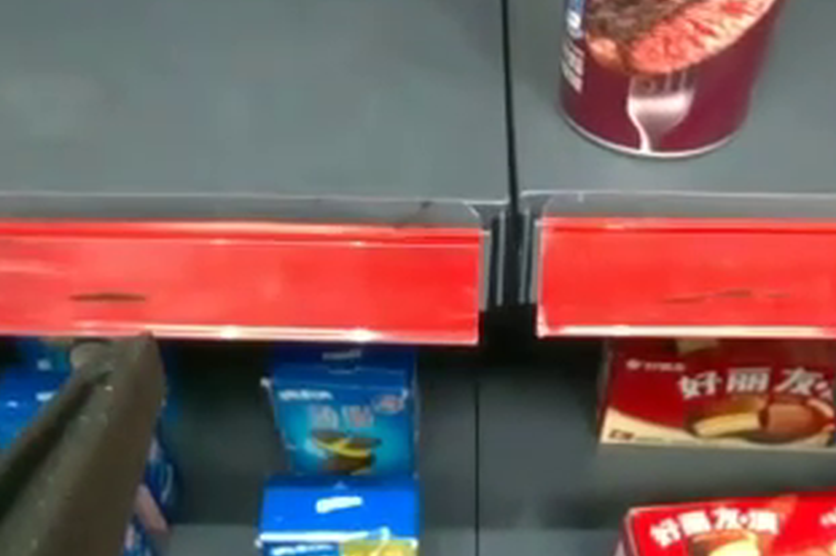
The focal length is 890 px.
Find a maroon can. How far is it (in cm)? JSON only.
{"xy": [678, 20], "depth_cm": 25.9}
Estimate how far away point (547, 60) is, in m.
0.330
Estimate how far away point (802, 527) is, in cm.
51.9
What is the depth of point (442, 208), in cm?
28.4
